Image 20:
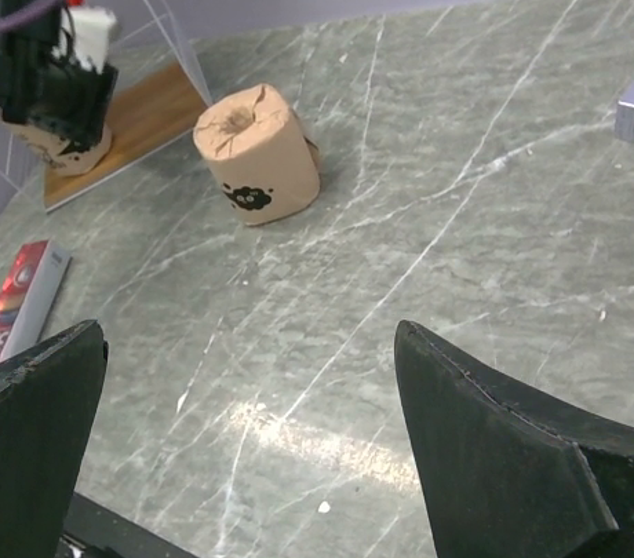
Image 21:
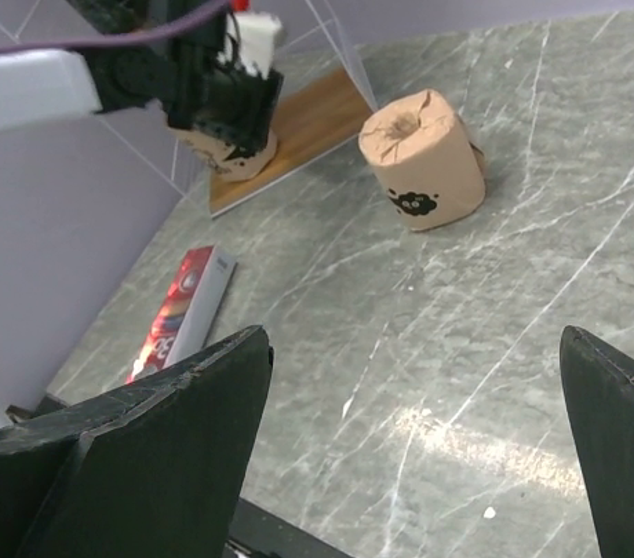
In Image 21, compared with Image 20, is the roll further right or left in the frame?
right
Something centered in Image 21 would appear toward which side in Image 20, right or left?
left
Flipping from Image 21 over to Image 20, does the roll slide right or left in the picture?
left
